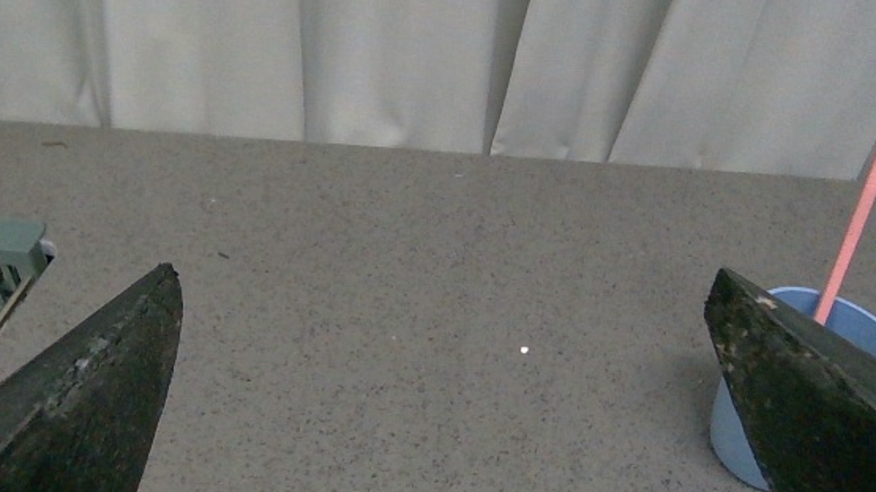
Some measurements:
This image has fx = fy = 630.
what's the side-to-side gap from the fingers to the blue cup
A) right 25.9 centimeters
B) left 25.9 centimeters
A) right 25.9 centimeters
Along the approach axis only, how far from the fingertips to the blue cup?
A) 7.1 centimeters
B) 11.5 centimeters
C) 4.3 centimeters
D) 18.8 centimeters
D) 18.8 centimeters
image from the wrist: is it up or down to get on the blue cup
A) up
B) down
B) down
